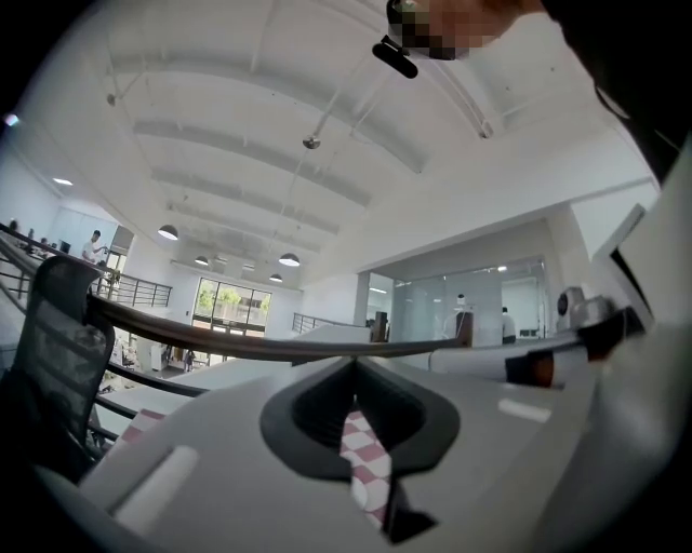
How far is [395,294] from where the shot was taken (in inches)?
182.30

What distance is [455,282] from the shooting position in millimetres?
3471

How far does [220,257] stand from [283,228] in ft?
7.757

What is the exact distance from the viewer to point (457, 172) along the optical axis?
1.703 meters

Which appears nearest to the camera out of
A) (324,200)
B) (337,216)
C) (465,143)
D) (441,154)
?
(465,143)

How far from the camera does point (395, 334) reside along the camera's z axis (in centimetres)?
435.4

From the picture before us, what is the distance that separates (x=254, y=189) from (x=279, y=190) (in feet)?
1.997

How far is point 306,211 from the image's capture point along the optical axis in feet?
12.790

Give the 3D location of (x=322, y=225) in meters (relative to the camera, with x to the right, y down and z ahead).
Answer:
(-0.711, -1.437, 4.313)

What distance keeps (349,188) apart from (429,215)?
6.252ft

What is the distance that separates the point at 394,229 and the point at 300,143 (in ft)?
7.227

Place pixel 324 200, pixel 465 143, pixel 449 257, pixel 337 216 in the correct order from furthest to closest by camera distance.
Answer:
pixel 337 216
pixel 324 200
pixel 449 257
pixel 465 143

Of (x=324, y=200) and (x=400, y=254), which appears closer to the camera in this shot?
(x=400, y=254)

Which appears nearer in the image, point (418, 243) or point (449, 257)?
point (418, 243)

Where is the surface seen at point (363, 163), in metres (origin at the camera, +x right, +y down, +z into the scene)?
(0.265, -2.017, 2.533)

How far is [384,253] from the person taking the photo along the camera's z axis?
278.8 centimetres

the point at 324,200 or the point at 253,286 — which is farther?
the point at 253,286

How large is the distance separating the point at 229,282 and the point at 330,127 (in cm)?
536.5

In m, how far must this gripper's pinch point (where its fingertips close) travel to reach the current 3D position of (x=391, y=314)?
4.632

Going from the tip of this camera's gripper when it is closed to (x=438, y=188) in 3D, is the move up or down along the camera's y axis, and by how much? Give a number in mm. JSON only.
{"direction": "up", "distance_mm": 1313}

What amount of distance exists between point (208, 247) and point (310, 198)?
4.188 m

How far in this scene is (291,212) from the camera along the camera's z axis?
12.696ft

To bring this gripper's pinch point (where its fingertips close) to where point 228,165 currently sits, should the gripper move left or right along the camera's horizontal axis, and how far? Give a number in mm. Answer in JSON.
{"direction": "left", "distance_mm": 2415}

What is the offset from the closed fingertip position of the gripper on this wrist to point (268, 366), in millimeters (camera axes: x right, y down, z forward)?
(-918, 963, 1505)

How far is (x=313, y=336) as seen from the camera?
2.123m

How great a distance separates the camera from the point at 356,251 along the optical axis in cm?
361.6

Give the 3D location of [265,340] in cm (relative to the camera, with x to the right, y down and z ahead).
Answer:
(-29.0, 22.1, 51.2)
